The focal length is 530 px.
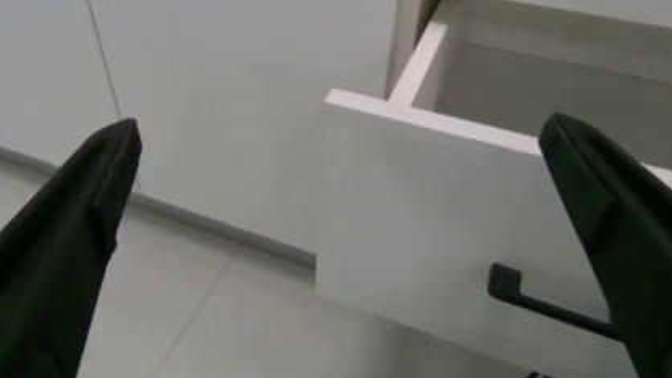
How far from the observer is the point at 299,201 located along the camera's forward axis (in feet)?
2.269

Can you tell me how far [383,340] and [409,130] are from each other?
1.662 feet

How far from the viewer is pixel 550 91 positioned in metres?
0.629

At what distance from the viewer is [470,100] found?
61.1cm

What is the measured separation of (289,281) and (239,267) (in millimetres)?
82

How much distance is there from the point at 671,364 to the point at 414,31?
44.5 centimetres

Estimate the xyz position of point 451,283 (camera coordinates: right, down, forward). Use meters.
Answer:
(0.085, 0.070, 0.402)

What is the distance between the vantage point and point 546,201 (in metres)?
0.324

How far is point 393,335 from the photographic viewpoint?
76.8 centimetres

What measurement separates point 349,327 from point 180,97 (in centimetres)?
39.8

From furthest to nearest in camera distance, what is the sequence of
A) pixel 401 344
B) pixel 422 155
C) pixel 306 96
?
pixel 401 344 > pixel 306 96 > pixel 422 155

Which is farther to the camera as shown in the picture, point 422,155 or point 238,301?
point 238,301

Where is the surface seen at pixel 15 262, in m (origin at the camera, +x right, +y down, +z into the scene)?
(-0.052, 0.012, 0.083)

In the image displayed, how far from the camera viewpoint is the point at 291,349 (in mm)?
746

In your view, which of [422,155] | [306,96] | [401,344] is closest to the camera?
[422,155]

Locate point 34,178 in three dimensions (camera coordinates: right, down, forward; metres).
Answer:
(-0.541, -0.019, 0.919)

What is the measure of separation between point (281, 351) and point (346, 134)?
19.21 inches

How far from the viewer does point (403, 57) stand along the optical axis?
51.7 centimetres

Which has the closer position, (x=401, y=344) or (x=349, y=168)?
(x=349, y=168)

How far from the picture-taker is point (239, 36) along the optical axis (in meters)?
0.561

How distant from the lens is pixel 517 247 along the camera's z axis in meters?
0.357

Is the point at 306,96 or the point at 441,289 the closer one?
the point at 441,289

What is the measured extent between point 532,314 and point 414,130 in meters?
0.172
